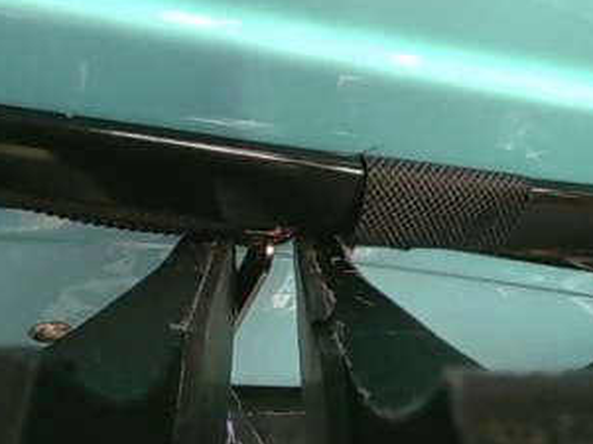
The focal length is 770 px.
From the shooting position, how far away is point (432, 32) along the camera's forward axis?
10.7 cm

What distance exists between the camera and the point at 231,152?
0.371ft

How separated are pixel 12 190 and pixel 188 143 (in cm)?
2.8

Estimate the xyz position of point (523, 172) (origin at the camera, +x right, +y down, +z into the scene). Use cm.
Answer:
(3.8, -0.8, 12.8)

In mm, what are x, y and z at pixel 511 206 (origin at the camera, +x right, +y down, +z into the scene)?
(36, -3, 129)

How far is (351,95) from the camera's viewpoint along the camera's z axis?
4.33 inches

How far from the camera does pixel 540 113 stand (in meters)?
0.118

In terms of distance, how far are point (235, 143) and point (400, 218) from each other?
0.030 metres

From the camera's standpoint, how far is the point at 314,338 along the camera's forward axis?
0.096m

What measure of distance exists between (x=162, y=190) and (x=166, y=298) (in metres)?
0.022

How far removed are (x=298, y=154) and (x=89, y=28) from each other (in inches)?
1.44

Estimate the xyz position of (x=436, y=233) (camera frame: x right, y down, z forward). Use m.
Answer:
(0.023, 0.002, 0.130)

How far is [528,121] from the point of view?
119 millimetres

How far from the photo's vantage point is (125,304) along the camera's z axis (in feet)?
0.326

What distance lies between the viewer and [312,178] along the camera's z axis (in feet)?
0.384

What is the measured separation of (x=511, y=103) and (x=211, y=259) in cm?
5.1

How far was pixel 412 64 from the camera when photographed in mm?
109
